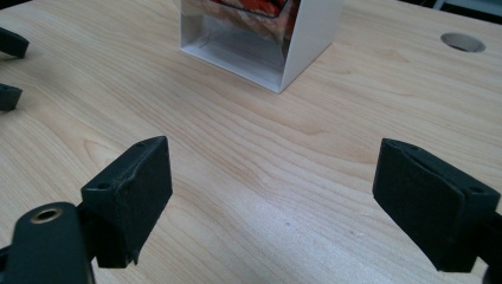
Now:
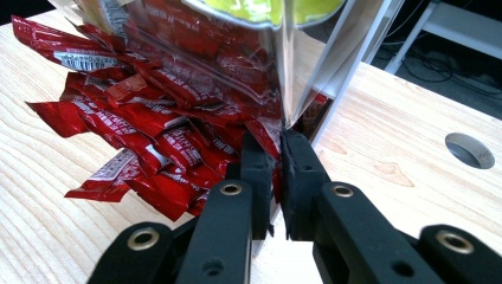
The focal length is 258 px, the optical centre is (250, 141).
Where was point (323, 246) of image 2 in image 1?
on the gripper
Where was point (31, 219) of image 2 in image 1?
[122, 77]
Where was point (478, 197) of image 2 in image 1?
[466, 67]
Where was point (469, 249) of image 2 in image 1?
on the gripper
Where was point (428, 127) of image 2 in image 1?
[425, 30]
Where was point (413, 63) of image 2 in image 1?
hidden
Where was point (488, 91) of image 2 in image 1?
out of view
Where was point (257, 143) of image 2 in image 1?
out of view
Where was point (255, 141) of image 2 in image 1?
out of view
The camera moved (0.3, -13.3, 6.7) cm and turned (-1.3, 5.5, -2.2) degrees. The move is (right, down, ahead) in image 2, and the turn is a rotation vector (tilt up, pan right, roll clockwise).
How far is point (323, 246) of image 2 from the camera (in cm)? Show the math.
In image 1: it moves with the camera, so can't triangulate
Estimated depth ≈ 7.3 cm
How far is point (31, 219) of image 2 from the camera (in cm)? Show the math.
In image 1: (122, 77)
Lens distortion: small
Corrected for the turn = (122, 77) rotated by (1.3, -5.5, 2.2) degrees = (91, 61)
Parallax in y = 61 - 219 = -158 px
Pixels from centre = 61 - 141 = -80 px
Depth = (focal length × move down - pixels from centre × move ahead) / parallax = (258 × (-13.3) - (-80) × 6.7) / (-158) = (-3431.4 - (-536)) / (-158) = -2895.4 / (-158) = 18.3 cm
